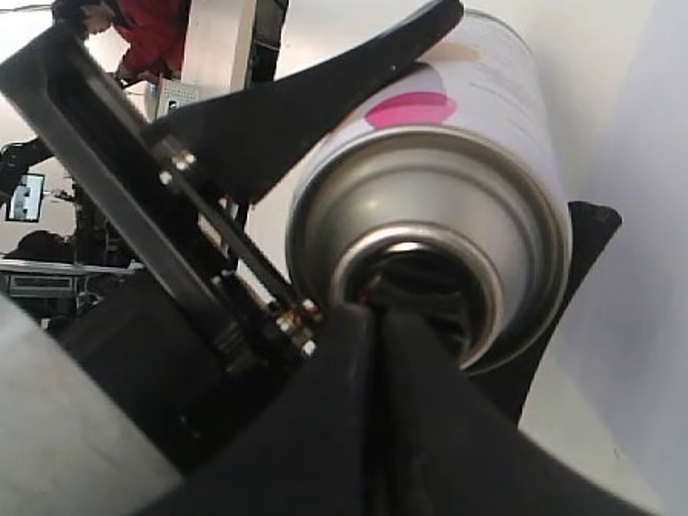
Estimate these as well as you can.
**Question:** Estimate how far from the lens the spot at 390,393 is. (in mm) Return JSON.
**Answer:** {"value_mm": 96}

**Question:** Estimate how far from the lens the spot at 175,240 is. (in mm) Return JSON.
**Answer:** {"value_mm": 145}

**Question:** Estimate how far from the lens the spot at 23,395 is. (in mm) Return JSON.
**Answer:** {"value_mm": 82}

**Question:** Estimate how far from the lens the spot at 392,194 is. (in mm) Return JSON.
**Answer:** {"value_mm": 132}

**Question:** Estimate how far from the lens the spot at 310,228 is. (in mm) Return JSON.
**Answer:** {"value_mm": 144}

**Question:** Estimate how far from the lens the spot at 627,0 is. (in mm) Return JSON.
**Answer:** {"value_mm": 242}

